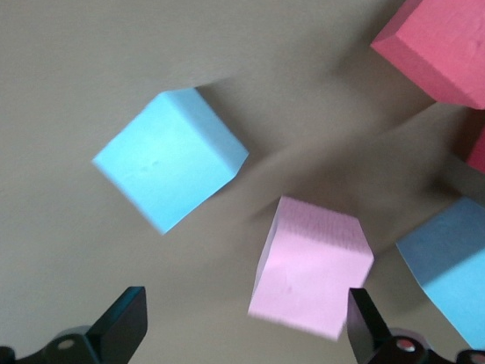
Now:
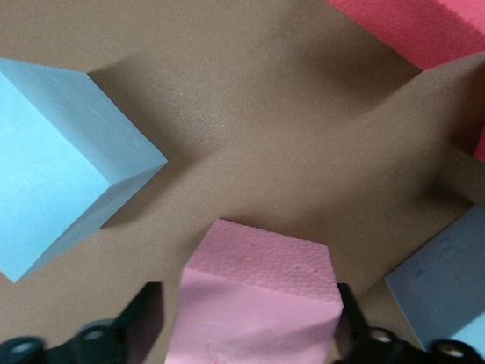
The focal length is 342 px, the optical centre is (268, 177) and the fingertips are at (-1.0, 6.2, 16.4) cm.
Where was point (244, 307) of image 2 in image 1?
[311, 256]
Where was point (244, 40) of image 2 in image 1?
[310, 72]
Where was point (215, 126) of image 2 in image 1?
[284, 131]
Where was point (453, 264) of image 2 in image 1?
[444, 236]
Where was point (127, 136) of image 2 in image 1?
[227, 137]
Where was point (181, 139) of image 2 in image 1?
[259, 138]
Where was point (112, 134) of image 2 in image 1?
[221, 138]
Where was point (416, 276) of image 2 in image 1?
[418, 243]
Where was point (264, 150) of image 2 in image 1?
[318, 150]
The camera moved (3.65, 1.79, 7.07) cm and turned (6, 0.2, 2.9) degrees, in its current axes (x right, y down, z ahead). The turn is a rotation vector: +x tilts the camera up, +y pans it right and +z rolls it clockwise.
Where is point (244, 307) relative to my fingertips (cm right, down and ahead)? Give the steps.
Match in image 1: (311, 256)
Lens distortion: small
Corrected for the turn = (311, 256) rotated by (-6, -0.2, -2.9) degrees = (316, 292)
Disparity in x = 316 − 244 = 72 px
Pixels from centre = 316 − 268 = 48 px
Depth = (focal length × move right − pixels from centre × move ahead) ÷ disparity = (342 × 3.65 − 48 × 7.07) ÷ 72 = (1248.3 − 339.36) ÷ 72 = 908.94 ÷ 72 = 12.6 cm
Right of the camera = (x − centre x) × depth ÷ focal length = (244 − 268) × 12.6 ÷ 342 = -0.9 cm
Down from the camera = (y − centre y) × depth ÷ focal length = (307 − 177) × 12.6 ÷ 342 = 4.8 cm
From the fingertips = (right, down, depth) − fingertips = (-0.9, 4.8, 12.6) − (-1.0, 6.2, 16.4) = (0.1, -1.4, -3.8) cm
If I closed now, would that point be between the fingertips? maybe
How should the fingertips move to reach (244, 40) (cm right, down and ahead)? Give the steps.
Match in image 1: (310, 72)
Lens distortion: small
Corrected for the turn = (310, 72) rotated by (-6, -0.2, -2.9) degrees = (303, 108)
Disparity in y = 108 − 40 = 68 px
Pixels from centre = 108 − 177 = -69 px
Depth = (focal length × move down − pixels from centre × move ahead) ÷ disparity = (342 × 1.79 − (-69) × 7.07) ÷ 68 = (612.18 − (-487.83)) ÷ 68 = 1100.01 ÷ 68 = 16.2 cm
Right of the camera = (x − centre x) × depth ÷ focal length = (244 − 268) × 16.2 ÷ 342 = -1.1 cm
Down from the camera = (y − centre y) × depth ÷ focal length = (40 − 177) × 16.2 ÷ 342 = -6.5 cm
From the fingertips = (right, down, depth) − fingertips = (-1.1, -6.5, 16.2) − (-1.0, 6.2, 16.4) = (-0.1, -12.7, -0.2) cm
If I closed now, would that point be between the fingertips? no
